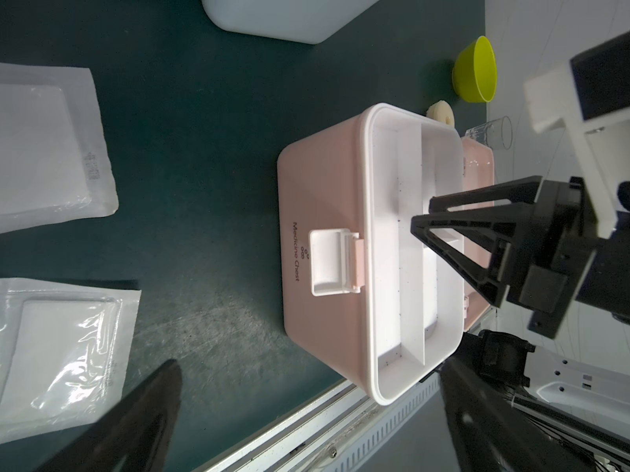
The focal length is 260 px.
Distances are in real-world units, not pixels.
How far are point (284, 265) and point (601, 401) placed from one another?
0.436m

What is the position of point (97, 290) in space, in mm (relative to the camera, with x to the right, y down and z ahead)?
(-160, 38, 192)

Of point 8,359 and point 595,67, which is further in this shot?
point 8,359

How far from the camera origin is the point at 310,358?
0.326m

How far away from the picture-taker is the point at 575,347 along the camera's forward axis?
618 mm

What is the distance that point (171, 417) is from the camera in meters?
0.090

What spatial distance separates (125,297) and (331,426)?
0.296m

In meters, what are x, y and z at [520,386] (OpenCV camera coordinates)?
(0.310, 0.214, 0.410)

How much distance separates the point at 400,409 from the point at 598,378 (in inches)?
10.53

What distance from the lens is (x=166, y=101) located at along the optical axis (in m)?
0.216

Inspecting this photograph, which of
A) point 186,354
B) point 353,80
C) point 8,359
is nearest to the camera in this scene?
point 8,359

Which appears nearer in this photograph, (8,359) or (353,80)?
(8,359)

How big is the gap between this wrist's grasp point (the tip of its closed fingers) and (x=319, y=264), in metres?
0.102

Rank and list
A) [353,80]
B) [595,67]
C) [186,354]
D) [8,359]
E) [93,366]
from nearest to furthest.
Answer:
1. [595,67]
2. [8,359]
3. [93,366]
4. [186,354]
5. [353,80]

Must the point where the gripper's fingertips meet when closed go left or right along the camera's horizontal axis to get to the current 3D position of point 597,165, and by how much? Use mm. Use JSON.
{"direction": "right", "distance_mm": 136}

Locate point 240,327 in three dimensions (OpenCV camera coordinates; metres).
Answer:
(-0.075, 0.086, 0.267)

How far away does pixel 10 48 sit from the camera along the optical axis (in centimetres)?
16.0

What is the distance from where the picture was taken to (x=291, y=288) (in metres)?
0.275

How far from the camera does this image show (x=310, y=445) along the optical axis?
1.091ft

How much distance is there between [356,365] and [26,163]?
0.259 meters

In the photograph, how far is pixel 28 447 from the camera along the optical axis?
17.5 cm

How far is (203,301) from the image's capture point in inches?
9.52

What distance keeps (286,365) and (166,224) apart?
19.5 centimetres

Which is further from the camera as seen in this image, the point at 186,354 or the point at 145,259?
the point at 186,354

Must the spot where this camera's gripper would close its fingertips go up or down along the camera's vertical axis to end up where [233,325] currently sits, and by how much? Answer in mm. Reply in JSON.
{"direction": "down", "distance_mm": 34}

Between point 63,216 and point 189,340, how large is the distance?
0.131 m

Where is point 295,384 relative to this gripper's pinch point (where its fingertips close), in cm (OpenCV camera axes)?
(-2.2, 11.4, 21.7)
